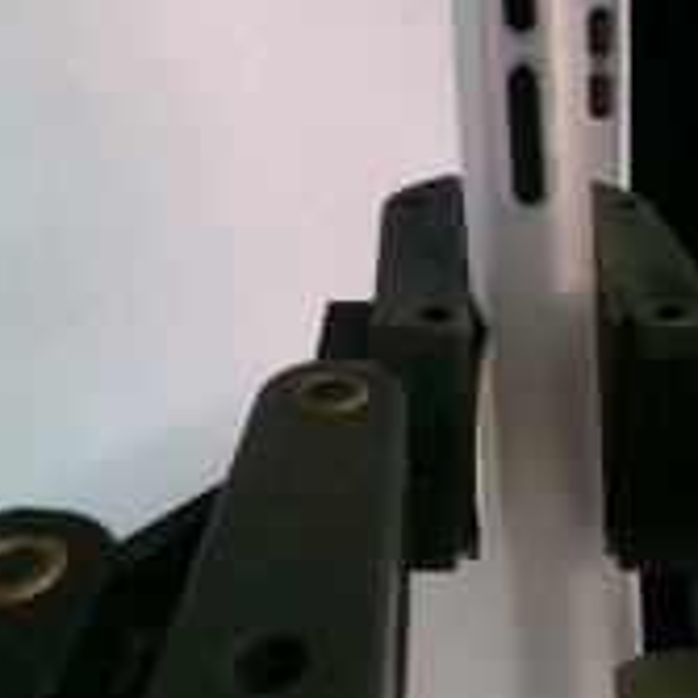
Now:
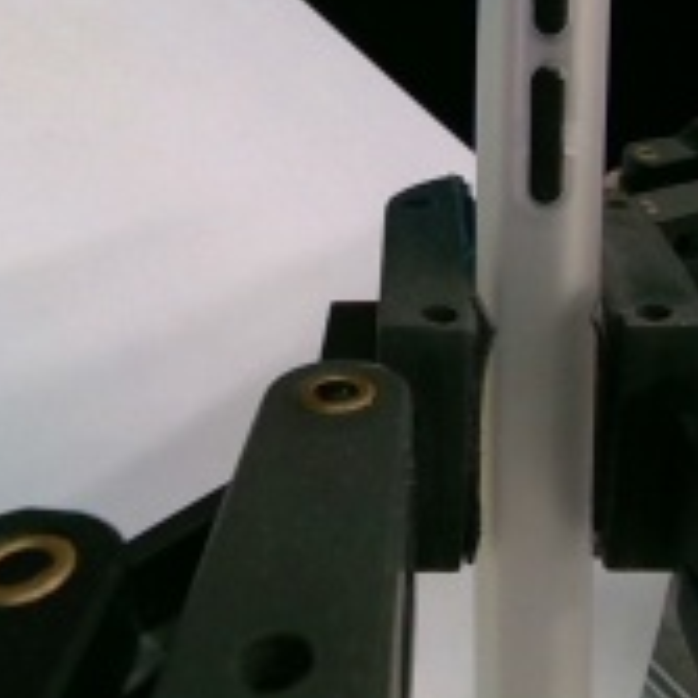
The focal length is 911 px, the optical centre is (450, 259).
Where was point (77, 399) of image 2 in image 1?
[179, 180]
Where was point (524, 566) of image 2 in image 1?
moved
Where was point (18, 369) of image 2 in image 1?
[134, 126]
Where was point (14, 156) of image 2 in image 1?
out of view
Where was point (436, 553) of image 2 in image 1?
on the gripper
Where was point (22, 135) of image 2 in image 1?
out of view
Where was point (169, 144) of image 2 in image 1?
out of view
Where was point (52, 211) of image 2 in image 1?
out of view
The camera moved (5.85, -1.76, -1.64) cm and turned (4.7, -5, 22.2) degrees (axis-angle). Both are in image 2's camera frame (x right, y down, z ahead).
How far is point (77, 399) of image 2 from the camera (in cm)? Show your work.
Match in image 1: (179, 180)
Lens distortion: small
Without the rotation = (179, 180) rotated by (-4.7, 5, -22.2) degrees = (266, 345)
Disparity in x = 266 - 77 = 189 px
Pixels from centre = 266 - 450 = -184 px
Depth = (focal length * move right - pixels from centre * move ahead) / disparity = (911 * 5.85 - (-184) * (-1.64)) / 189 = (5329.35 - 301.76) / 189 = 5027.59 / 189 = 26.6 cm
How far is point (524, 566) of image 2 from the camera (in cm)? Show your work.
Match in image 1: it moved, so can't triangulate
Depth by eye: about 9.1 cm
